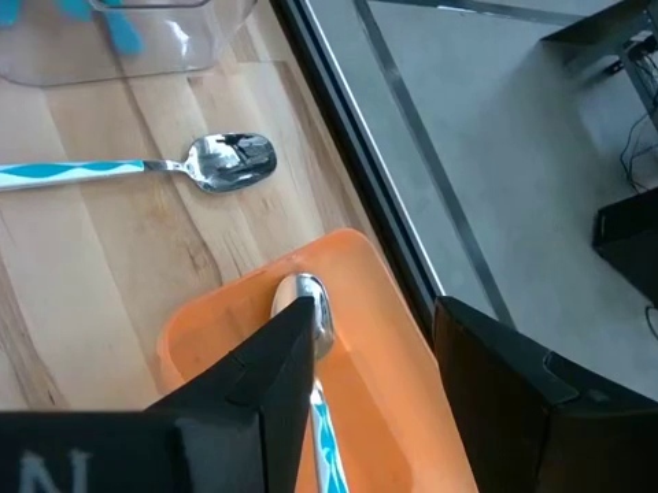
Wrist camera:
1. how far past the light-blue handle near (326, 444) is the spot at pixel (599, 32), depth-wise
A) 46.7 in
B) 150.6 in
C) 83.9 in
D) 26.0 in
C
